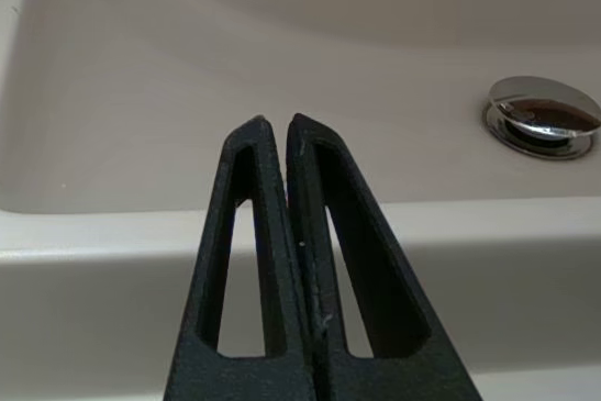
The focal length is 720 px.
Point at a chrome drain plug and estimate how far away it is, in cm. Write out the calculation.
Location: (545, 118)
Opposite edges: (489, 98), (593, 136)
Size in pixels = √((593 - 489)² + (136 - 98)²) = 111 px
Physical size ≈ 6.0 cm
Distance from the camera = focal length · physical size / size in pixels = 720 · 6.0 / 111 = 38.9 cm
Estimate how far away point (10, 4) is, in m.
0.239
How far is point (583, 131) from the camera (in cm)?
40.1
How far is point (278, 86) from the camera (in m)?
0.422
